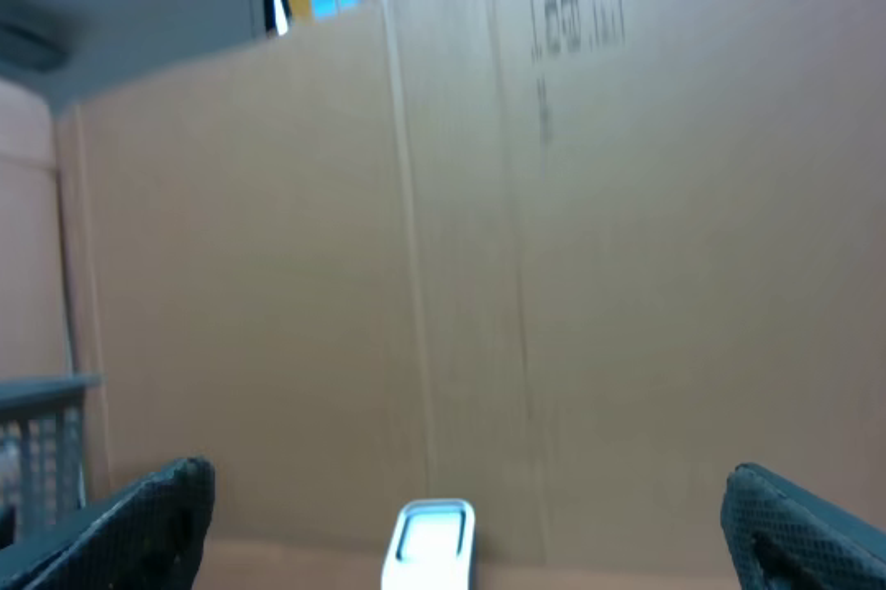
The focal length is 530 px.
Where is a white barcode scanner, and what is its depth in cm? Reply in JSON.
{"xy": [430, 564], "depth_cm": 54.1}
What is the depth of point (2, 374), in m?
0.916
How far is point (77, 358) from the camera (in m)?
0.962
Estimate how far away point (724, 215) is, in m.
0.565
